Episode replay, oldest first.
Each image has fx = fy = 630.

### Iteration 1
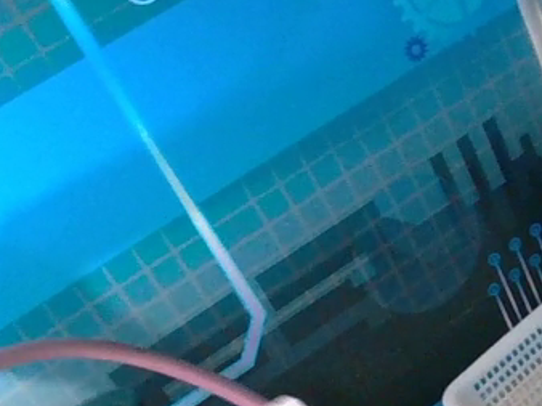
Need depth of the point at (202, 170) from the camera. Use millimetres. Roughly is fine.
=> 715 mm

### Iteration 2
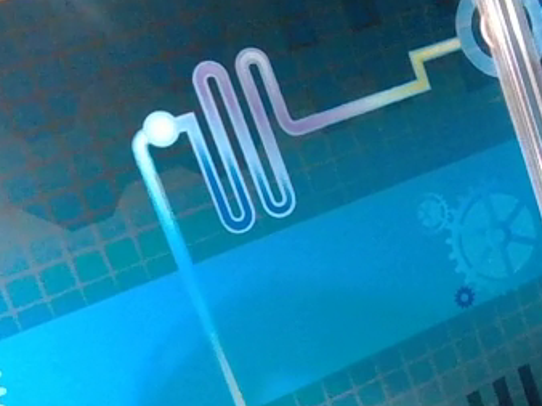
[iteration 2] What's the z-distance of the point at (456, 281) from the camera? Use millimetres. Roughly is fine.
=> 816 mm

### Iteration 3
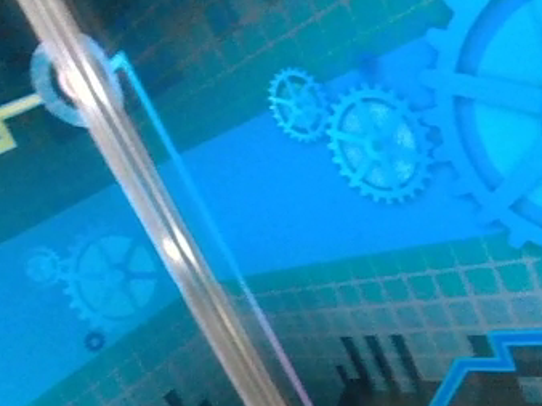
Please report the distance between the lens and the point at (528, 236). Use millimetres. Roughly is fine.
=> 556 mm
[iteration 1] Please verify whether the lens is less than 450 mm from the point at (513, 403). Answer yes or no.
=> no
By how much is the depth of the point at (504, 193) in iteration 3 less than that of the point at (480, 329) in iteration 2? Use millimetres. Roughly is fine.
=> 264 mm
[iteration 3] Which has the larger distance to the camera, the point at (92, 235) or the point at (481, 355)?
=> the point at (92, 235)
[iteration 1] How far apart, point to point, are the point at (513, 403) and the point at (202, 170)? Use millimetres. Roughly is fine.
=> 442 mm
